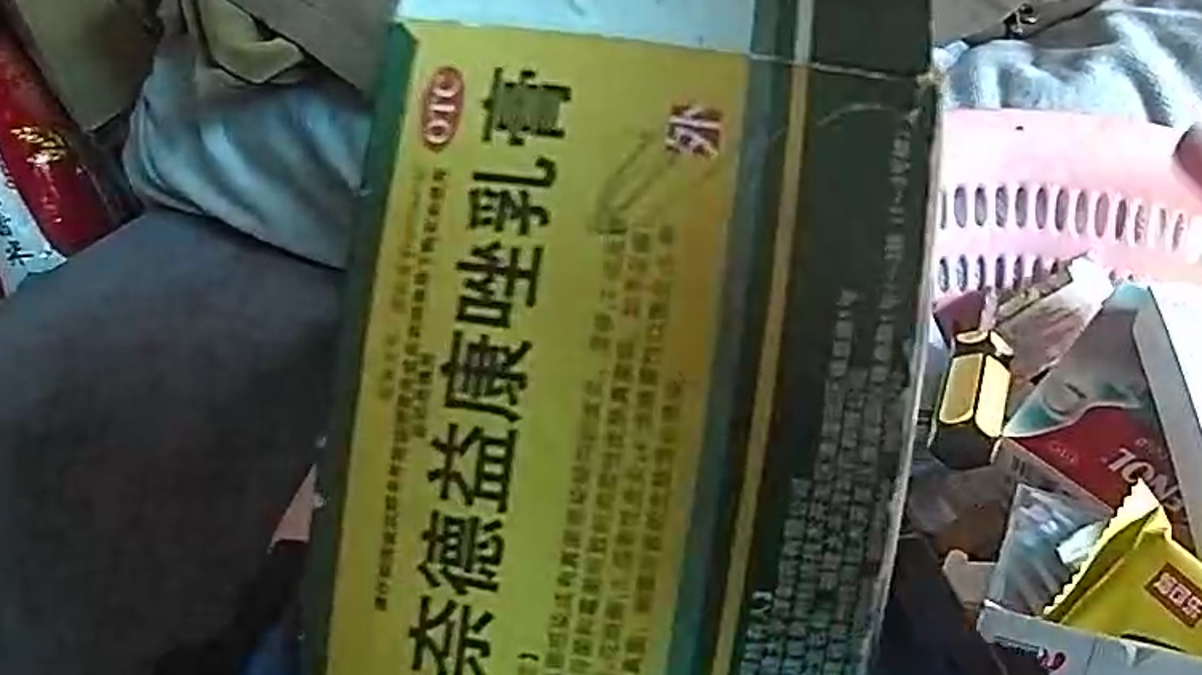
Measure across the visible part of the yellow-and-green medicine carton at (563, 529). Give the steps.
Actual size ~ 5.4 cm
Endpoints: (325, 496), (886, 575)
Apparent size = sqrt((886 - 325)**2 + (575 - 496)**2) = 567 px
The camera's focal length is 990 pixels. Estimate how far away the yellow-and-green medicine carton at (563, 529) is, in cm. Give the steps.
Depth = focal length * actual size / apparent size = 990 * 5.4 / 567 = 9.4 cm
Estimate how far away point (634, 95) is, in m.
0.094
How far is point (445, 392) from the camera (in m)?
0.093
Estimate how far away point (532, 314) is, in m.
0.093
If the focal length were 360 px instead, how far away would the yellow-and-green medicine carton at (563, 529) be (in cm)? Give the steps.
Depth = focal length * actual size / apparent size = 360 * 5.4 / 567 = 3.4 cm
